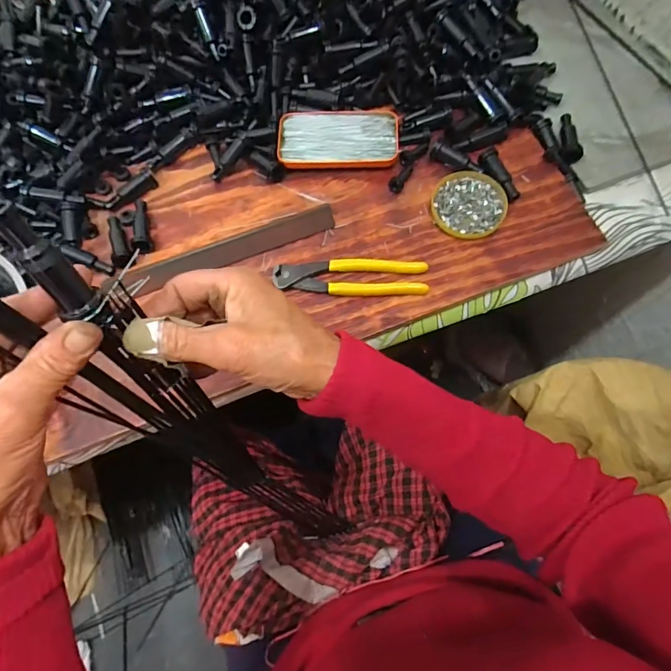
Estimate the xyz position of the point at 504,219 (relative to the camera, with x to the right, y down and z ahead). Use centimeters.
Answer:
(19.3, -13.3, 50.9)

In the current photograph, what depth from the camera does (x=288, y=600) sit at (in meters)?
0.484

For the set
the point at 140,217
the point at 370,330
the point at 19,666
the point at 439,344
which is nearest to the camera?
the point at 19,666

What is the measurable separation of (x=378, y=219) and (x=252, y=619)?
1.563ft

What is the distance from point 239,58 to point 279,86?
0.225 feet

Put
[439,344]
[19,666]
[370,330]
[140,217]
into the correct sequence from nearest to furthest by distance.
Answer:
[19,666] < [370,330] < [140,217] < [439,344]

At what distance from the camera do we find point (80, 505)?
1002 millimetres

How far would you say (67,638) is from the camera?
0.876 ft

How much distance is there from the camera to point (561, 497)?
284 mm

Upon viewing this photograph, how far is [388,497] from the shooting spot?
531 mm

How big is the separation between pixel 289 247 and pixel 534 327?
2.565ft

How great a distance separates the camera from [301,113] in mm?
552

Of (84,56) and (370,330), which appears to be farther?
(84,56)

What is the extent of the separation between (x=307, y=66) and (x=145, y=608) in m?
1.187

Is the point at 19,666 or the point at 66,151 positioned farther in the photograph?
the point at 66,151

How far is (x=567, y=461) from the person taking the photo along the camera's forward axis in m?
0.299

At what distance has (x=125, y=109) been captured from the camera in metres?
0.552

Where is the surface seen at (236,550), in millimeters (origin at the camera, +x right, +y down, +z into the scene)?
(-121, 264, 545)

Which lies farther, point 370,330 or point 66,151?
point 66,151

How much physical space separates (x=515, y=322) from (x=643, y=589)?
0.932m

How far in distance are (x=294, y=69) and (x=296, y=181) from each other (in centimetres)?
14.5

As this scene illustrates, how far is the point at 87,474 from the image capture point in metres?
1.065

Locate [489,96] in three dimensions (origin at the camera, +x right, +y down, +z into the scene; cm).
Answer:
(18.6, -28.9, 53.7)
